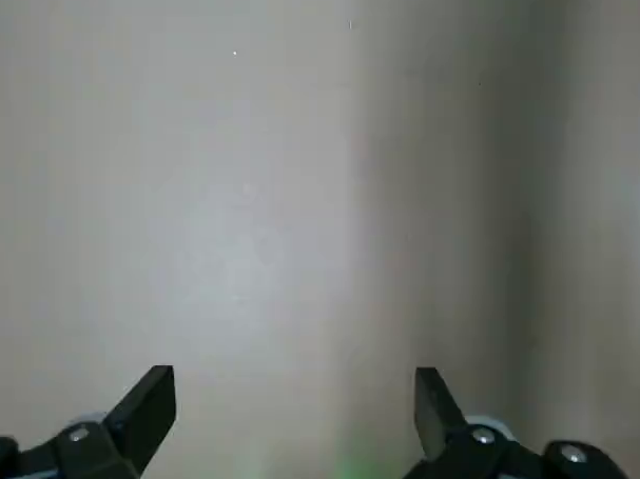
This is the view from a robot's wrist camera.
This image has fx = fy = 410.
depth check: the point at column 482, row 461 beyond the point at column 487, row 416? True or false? False.
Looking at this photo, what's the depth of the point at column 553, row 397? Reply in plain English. Roughly 650 mm.
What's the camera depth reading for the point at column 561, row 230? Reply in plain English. The point at column 561, row 230 sits about 600 mm away.
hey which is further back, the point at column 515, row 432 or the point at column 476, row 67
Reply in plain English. The more distant is the point at column 515, row 432.
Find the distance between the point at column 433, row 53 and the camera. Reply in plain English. Around 550 mm.
